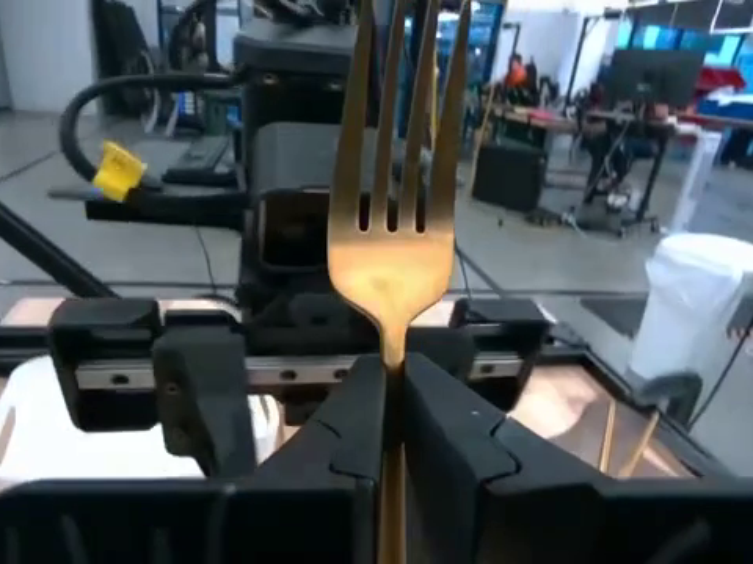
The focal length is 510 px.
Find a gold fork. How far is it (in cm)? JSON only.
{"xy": [391, 265], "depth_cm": 11.0}
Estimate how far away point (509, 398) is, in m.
0.224
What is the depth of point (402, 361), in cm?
10.4
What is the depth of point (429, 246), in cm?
11.2
